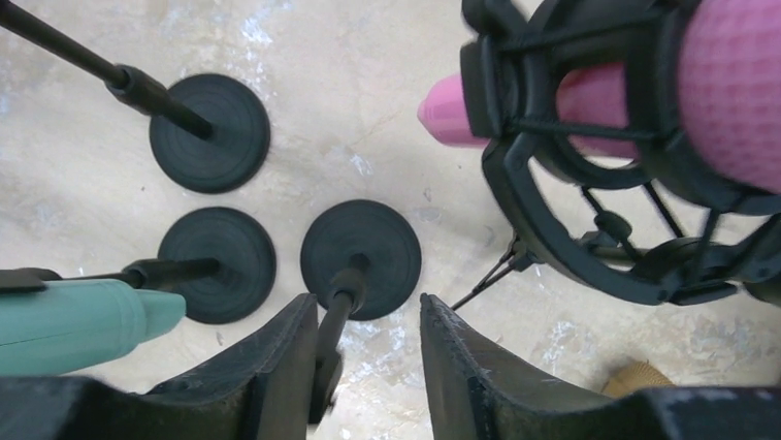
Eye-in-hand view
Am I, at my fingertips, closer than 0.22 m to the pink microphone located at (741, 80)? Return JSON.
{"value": true}
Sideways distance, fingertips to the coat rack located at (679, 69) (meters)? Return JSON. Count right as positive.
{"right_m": null}
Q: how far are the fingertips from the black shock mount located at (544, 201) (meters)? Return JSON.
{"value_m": 0.081}
